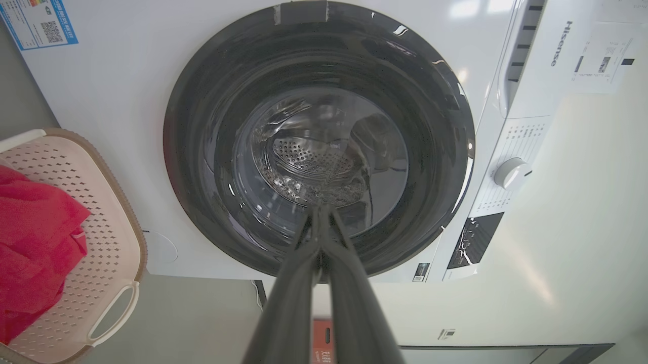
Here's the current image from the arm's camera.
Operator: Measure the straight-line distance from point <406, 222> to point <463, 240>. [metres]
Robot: 0.159 m
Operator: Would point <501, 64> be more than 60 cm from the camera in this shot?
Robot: No
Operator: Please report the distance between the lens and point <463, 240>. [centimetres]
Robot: 48.5 cm
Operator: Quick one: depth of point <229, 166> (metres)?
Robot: 0.377 m
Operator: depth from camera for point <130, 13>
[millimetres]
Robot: 286 mm
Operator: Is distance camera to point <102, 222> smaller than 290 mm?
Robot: No
